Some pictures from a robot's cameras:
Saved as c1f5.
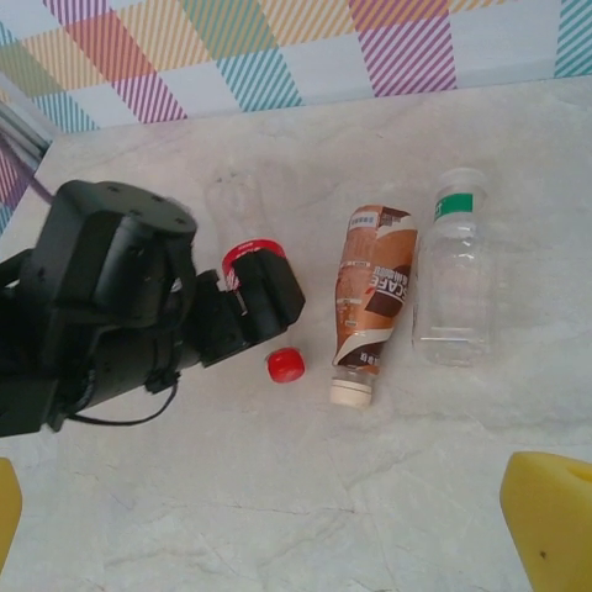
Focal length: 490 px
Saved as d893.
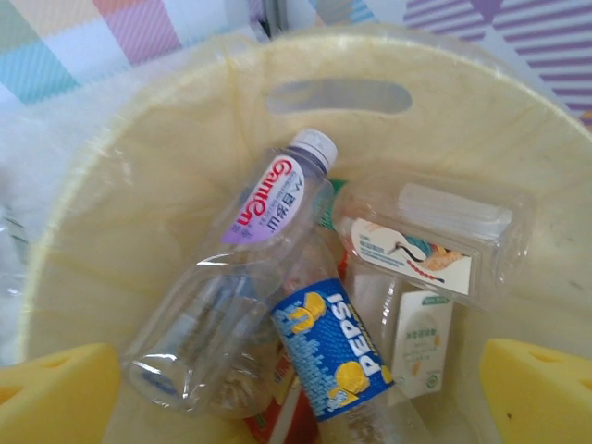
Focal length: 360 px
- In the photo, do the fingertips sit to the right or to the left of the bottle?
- Right
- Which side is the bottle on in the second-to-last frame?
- Right
